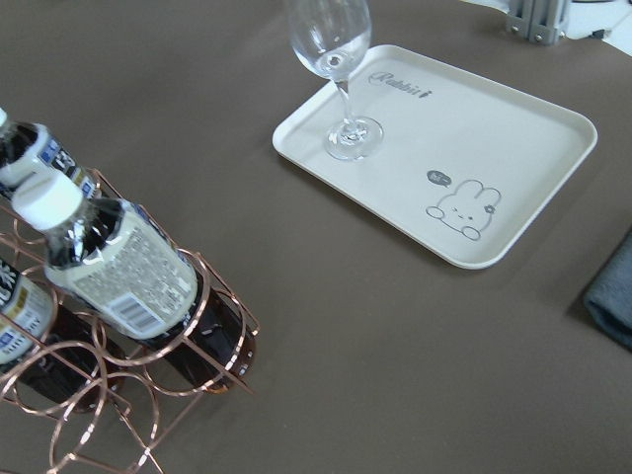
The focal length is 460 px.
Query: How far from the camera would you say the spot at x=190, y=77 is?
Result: about 69.3 centimeters
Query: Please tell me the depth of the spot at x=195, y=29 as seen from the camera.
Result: about 76.9 centimeters
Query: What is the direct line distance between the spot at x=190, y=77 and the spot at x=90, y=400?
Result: about 48.8 centimeters
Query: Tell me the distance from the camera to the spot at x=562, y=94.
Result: about 51.1 centimeters
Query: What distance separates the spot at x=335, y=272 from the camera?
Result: about 45.2 centimeters
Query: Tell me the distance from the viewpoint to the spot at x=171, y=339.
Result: about 30.5 centimeters
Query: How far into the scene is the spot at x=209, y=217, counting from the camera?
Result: about 52.8 centimeters
